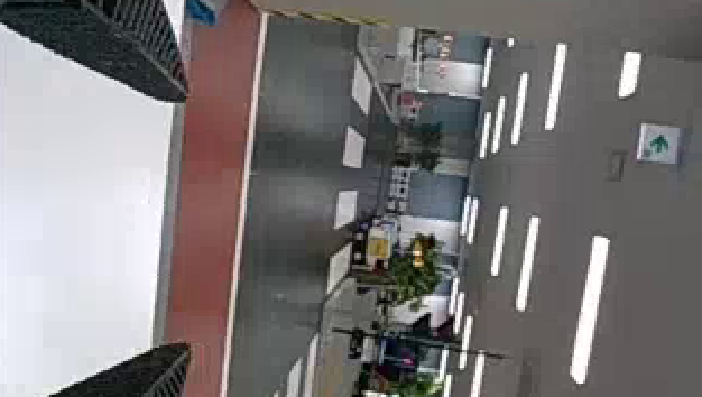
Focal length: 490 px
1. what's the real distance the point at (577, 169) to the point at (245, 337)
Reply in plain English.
From the point at (577, 169) to the point at (245, 337) it is 3.72 metres.
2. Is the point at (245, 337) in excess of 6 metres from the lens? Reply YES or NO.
NO
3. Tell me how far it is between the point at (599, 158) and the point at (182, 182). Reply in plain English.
Measured point to point, the point at (599, 158) and the point at (182, 182) are 3.72 metres apart.
